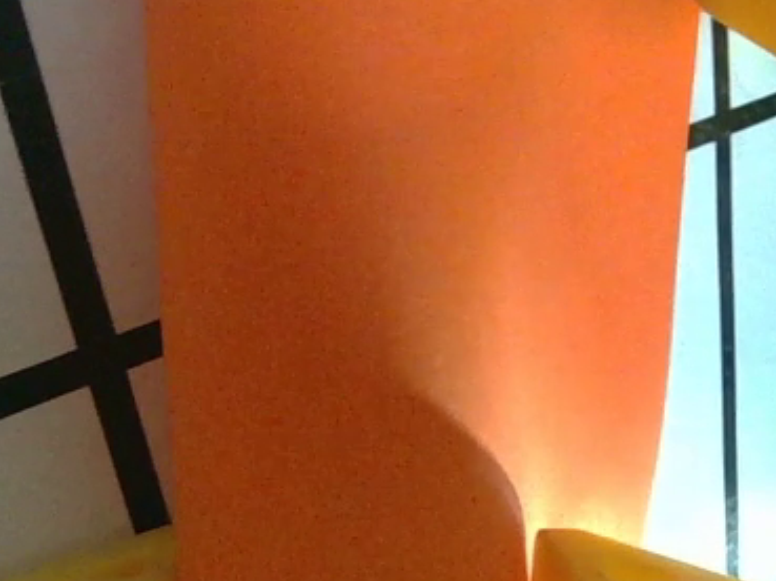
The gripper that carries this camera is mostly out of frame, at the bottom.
- What is the two-direction offset between the gripper axis and the orange paper at pixel x=419, y=15 in cm?
- Right 0.5 cm / up 5.7 cm
- How far should I advance the hand so its fingertips are level with the orange paper at pixel x=419, y=15 in cm?
- 2.0 cm
